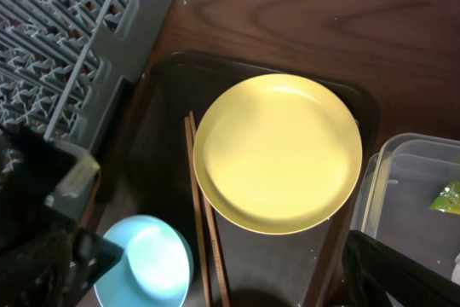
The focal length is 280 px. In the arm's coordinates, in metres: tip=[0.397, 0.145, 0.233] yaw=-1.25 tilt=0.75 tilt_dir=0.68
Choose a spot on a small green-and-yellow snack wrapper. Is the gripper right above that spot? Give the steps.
Small green-and-yellow snack wrapper: pixel (456, 201)
Going straight down, the gripper lands at: (267, 235)
Offset right in the picture ~ 0.165 m
Offset up in the picture ~ 0.030 m
Picture right, in the arm's axes = (cos(yaw), sin(yaw)) = (cos(-1.25), sin(-1.25)) = (0.315, -0.949)
Picture up, in the arm's axes = (-sin(yaw), cos(yaw)) = (0.949, 0.315)
Move = offset right * picture right + offset up * picture up = 0.165 * (0.315, -0.949) + 0.030 * (0.949, 0.315) = (0.080, -0.147) m
Goal = tip + move = (0.397, 0.145) + (0.080, -0.147) = (0.477, -0.002) m
Length of the move = sqrt(0.080**2 + (-0.147)**2) = 0.167 m
Lined up (within 0.02 m)? 0.167 >= 0.02, so no
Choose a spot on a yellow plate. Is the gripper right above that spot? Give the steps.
Yellow plate: pixel (278, 148)
Going straight down, the gripper lands at: (267, 235)
Offset right in the picture ~ 0.017 m
Offset up in the picture ~ 0.099 m
Picture right, in the arm's axes = (cos(yaw), sin(yaw)) = (cos(-1.25), sin(-1.25)) = (0.315, -0.949)
Picture up, in the arm's axes = (-sin(yaw), cos(yaw)) = (0.949, 0.315)
Move = offset right * picture right + offset up * picture up = 0.017 * (0.315, -0.949) + 0.099 * (0.949, 0.315) = (0.099, 0.015) m
Goal = tip + move = (0.397, 0.145) + (0.099, 0.015) = (0.496, 0.160) m
Length of the move = sqrt(0.099**2 + 0.015**2) = 0.100 m
Lined up (within 0.02 m)? 0.100 >= 0.02, so no
